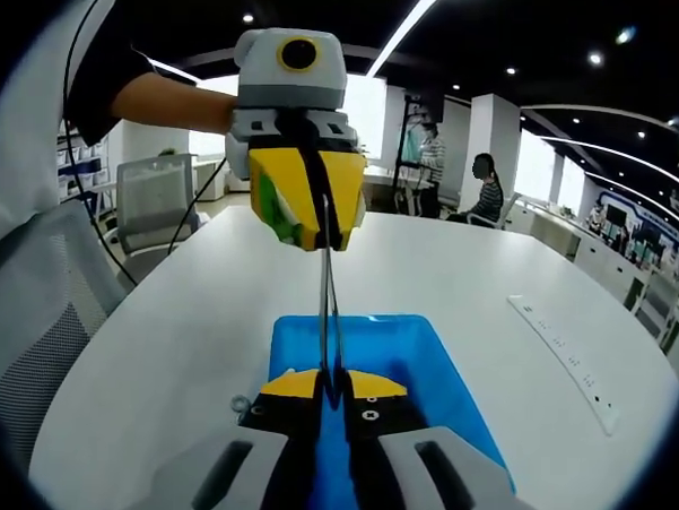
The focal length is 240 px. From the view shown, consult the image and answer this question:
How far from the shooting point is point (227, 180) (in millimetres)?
3984

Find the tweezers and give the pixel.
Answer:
[324,293]

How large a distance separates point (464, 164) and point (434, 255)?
4.570 m

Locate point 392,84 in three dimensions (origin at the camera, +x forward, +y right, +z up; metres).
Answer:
(3.513, 0.992, 3.166)

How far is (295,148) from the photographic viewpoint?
9.2cm

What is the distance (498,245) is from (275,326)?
66.5 cm

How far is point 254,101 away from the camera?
0.435 ft

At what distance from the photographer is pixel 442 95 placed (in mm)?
1322

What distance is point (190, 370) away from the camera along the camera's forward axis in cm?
16.0

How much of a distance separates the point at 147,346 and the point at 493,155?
4.360 metres

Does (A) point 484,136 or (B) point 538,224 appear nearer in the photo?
(B) point 538,224

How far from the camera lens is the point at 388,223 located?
0.619 metres

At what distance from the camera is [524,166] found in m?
3.546

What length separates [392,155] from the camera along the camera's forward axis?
4.052 metres

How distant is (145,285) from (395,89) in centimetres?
475.7

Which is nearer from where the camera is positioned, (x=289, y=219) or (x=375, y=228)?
(x=289, y=219)

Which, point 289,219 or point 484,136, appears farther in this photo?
point 484,136

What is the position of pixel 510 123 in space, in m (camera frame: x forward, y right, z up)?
(2.857, 2.943, 2.291)
